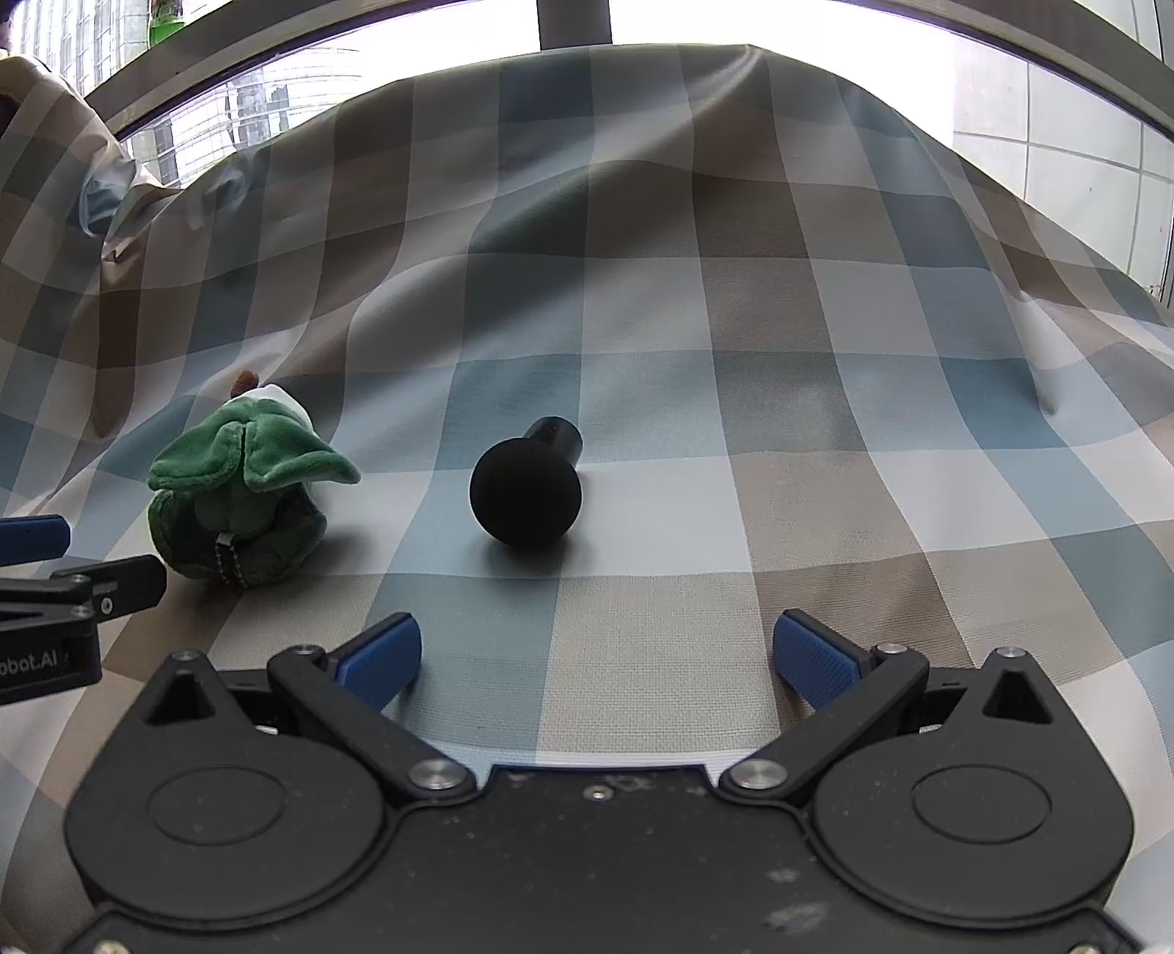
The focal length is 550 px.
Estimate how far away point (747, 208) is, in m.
0.28
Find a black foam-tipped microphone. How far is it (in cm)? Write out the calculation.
Pixel: (523, 488)
Edges: (524, 549), (526, 432)
Apparent size = sqrt((526 - 524)**2 + (549 - 432)**2) = 117 px
Actual size ~ 3.9 cm
Depth = focal length * actual size / apparent size = 550 * 3.9 / 117 = 18.3 cm
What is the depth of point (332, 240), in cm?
31.0
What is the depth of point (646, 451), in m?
0.23
